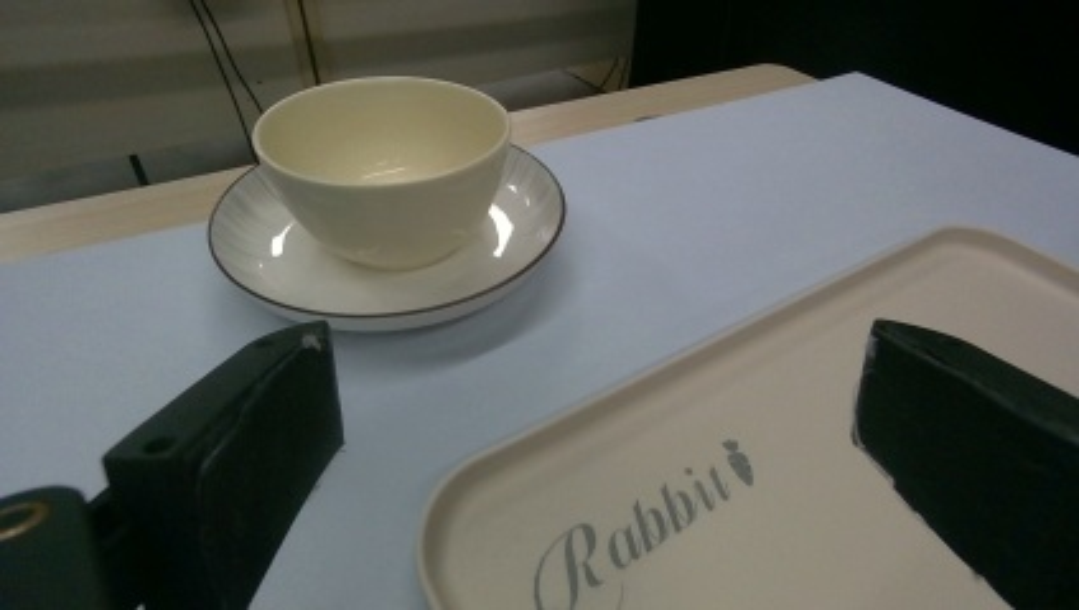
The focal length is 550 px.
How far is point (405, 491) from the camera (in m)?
0.208
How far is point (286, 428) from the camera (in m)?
0.076
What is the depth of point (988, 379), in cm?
7.0
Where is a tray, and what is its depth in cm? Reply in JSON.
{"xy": [690, 496], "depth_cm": 20.7}
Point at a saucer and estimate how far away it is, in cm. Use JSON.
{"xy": [311, 285], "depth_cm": 27.7}
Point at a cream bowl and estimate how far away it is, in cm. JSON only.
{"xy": [380, 148], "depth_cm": 32.2}
